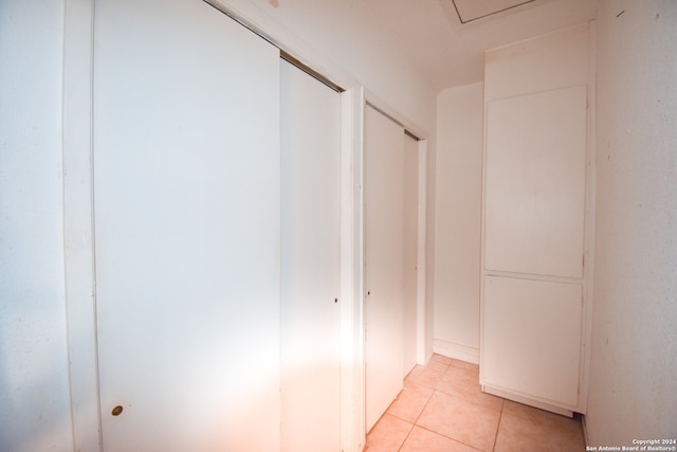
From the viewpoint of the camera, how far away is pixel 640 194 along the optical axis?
0.85 meters

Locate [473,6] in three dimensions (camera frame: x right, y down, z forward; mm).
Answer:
(841, -1365, 1595)

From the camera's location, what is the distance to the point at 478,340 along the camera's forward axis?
2590 mm

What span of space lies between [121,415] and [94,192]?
593 millimetres

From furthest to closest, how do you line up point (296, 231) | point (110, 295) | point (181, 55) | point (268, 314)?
point (296, 231) > point (268, 314) > point (181, 55) > point (110, 295)

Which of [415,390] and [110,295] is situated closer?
[110,295]

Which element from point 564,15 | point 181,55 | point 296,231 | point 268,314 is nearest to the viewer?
point 181,55

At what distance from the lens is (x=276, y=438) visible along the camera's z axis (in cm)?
108

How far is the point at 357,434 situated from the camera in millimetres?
1537

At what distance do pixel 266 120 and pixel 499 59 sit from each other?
208 cm

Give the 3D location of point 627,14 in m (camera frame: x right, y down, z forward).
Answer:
(1.16, -0.85, 1.03)

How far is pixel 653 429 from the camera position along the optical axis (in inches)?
27.4

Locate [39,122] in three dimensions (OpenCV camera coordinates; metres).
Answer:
(-0.65, -0.22, 0.55)

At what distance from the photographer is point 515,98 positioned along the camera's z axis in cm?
199

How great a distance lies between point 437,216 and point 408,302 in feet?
3.31

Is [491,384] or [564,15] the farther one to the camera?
[491,384]

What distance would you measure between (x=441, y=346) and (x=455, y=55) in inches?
111

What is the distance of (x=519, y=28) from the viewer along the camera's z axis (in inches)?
71.4

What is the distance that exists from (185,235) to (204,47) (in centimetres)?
61

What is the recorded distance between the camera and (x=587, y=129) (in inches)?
69.9

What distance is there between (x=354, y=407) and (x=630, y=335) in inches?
51.6

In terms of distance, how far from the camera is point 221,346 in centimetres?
90

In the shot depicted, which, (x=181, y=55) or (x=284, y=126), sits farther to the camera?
(x=284, y=126)
